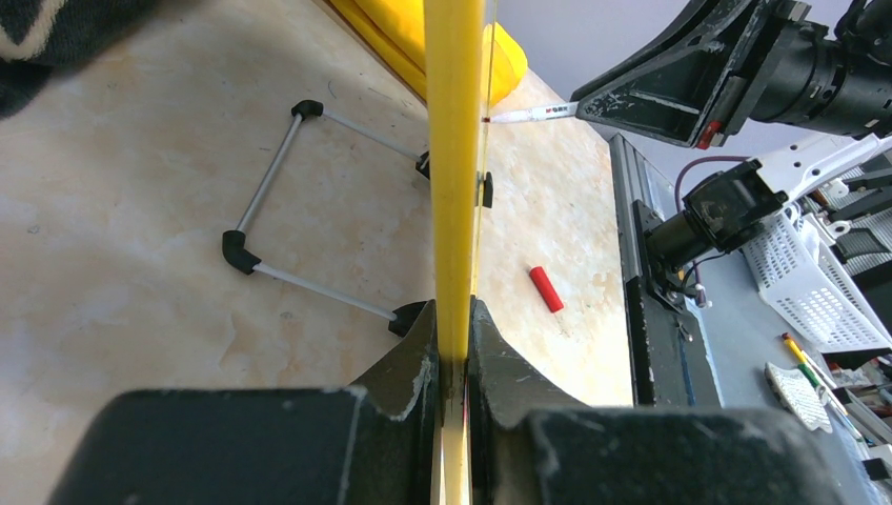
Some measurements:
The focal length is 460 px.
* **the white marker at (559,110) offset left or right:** Right: 7.2 cm.
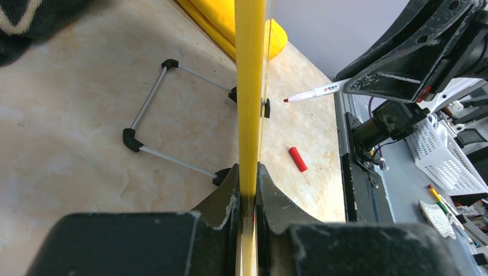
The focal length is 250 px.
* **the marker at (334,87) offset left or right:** Right: 8.7 cm.
